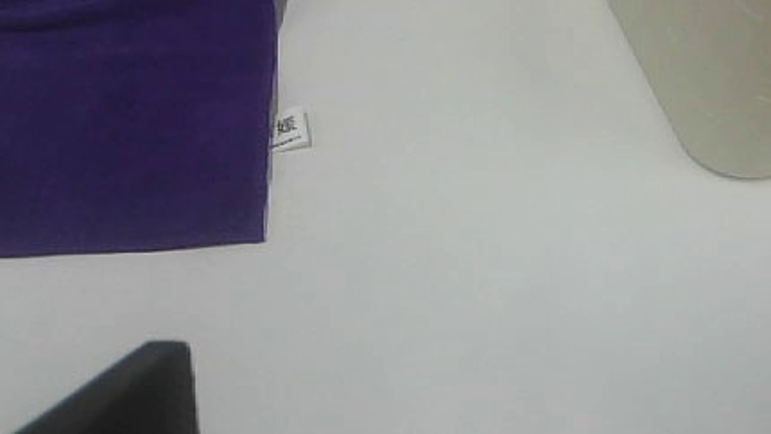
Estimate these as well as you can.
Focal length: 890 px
Prompt: Depth of the tag from the viewer? Roughly is fine.
Response: About 45 cm.

Prompt: what sideways move puts the gripper in line with the tag? Roughly is fine.
Response: Left by 9 cm.

